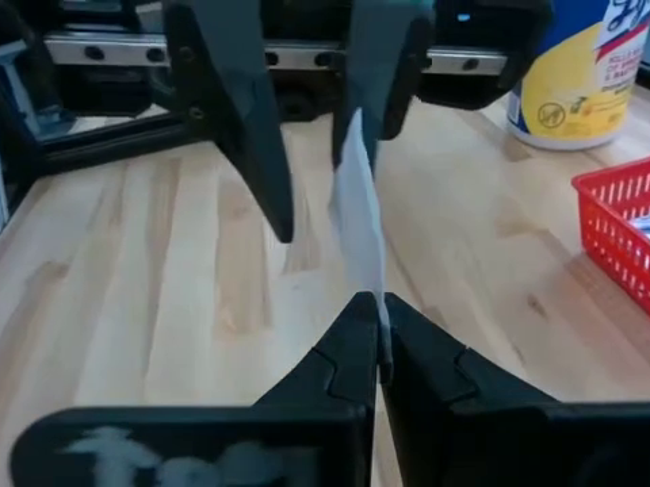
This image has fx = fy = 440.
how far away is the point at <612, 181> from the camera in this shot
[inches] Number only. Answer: 11.4
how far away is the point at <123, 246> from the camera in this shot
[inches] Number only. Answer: 16.3
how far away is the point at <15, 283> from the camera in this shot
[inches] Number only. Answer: 15.6
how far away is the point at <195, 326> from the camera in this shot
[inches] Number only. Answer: 12.7
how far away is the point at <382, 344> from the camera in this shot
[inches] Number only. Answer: 3.6
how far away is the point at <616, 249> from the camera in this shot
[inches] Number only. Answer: 10.5
